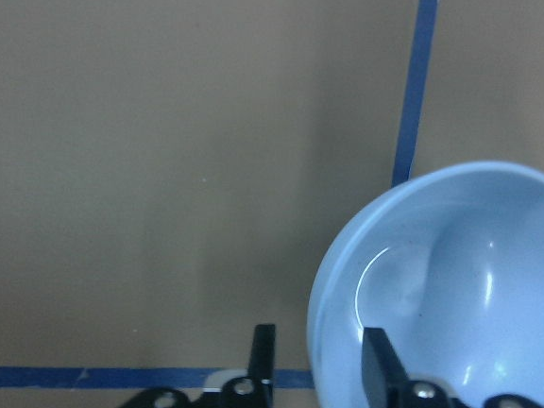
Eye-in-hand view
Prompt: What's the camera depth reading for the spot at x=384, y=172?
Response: 21.9 cm

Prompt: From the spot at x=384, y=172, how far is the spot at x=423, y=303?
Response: 7.2 cm

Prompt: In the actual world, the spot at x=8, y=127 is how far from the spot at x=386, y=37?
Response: 17.4 cm

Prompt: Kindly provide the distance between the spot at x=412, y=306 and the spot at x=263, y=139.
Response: 11.5 cm

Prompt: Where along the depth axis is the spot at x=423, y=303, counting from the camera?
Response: 22.7 cm

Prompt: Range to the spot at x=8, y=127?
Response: 18.2 cm

